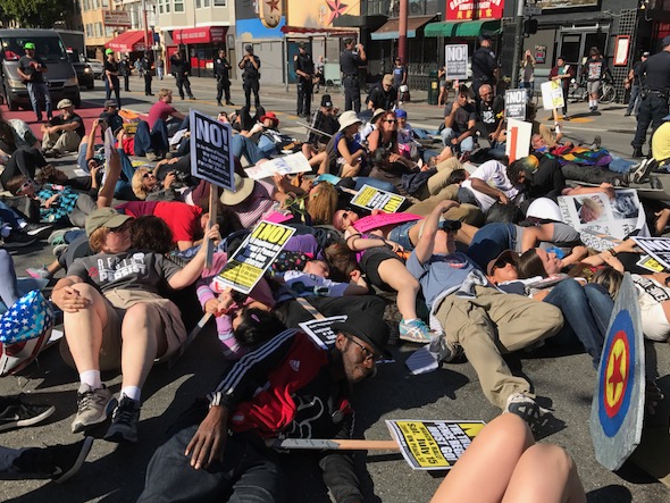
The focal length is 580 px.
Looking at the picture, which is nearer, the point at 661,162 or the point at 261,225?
the point at 261,225

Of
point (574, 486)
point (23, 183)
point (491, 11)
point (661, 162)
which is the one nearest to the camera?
point (574, 486)

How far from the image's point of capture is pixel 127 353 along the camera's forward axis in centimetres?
338

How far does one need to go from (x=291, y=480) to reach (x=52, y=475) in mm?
1159

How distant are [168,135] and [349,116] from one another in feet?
17.5

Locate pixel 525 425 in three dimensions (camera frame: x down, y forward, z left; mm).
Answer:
(691, 2303, -756)

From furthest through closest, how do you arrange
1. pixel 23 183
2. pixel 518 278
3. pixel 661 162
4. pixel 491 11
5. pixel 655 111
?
pixel 491 11
pixel 655 111
pixel 661 162
pixel 23 183
pixel 518 278

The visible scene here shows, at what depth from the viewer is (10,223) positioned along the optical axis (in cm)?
684

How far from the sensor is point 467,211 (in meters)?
6.38

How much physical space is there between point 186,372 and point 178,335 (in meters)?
0.27

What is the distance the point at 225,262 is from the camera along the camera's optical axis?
4.21 m

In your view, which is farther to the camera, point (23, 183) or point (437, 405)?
point (23, 183)

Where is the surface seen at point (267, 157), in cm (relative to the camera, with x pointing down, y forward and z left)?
(-169, 1043, 121)

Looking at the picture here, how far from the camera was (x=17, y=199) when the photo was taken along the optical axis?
23.5ft

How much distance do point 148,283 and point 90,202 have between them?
111 inches

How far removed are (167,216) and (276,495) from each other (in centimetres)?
341

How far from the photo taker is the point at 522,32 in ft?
46.9

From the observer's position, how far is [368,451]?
10.4 feet

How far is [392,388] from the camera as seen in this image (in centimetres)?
379

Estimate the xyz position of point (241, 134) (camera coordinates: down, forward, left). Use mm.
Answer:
(-1953, 9742, 1565)

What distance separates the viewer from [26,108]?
19641 millimetres

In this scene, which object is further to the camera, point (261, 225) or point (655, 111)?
point (655, 111)

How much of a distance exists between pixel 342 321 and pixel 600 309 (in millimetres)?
1736
